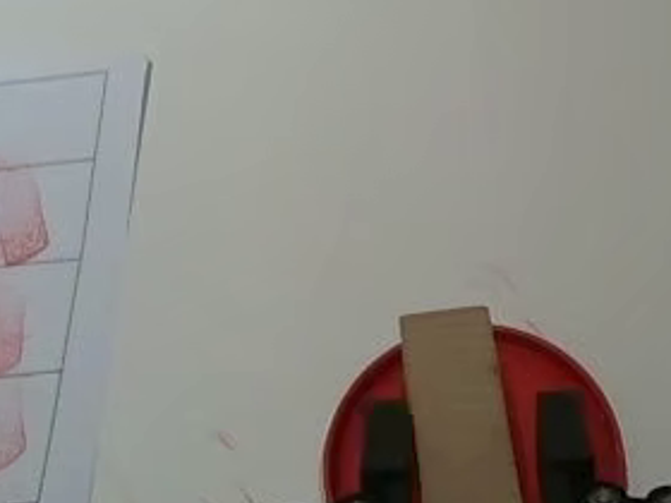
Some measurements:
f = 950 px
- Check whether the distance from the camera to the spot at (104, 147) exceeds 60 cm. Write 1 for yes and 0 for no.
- 0
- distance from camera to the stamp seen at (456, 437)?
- The depth is 17.4 cm.
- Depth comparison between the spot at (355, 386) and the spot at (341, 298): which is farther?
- The spot at (341, 298) is the more distant one.
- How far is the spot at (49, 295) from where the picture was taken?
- Estimated at 26.1 cm.
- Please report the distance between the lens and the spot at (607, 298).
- It's 24.1 cm away.
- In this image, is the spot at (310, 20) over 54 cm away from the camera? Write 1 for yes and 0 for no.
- 0
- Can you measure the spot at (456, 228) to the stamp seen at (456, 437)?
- Just about 9.4 cm.
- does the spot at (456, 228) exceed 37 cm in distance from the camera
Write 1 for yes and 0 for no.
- 0
